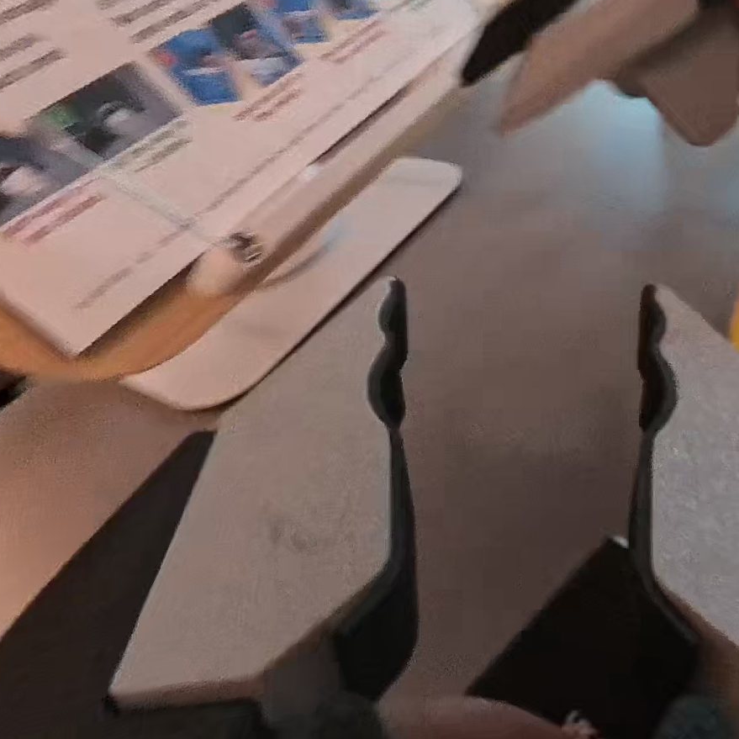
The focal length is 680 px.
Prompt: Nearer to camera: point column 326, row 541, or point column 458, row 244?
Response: Point column 326, row 541.

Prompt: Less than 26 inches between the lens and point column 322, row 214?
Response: Yes.

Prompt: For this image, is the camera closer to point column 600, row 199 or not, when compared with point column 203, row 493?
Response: No.

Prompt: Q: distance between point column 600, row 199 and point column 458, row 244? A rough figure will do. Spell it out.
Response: Three inches.

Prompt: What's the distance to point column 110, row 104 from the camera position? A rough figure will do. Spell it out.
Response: Ten inches.

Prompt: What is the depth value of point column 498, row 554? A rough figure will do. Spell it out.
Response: Nine inches.

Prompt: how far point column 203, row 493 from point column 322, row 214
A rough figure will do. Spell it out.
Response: Eight inches.

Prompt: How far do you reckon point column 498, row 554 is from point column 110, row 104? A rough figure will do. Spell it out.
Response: Eight inches.

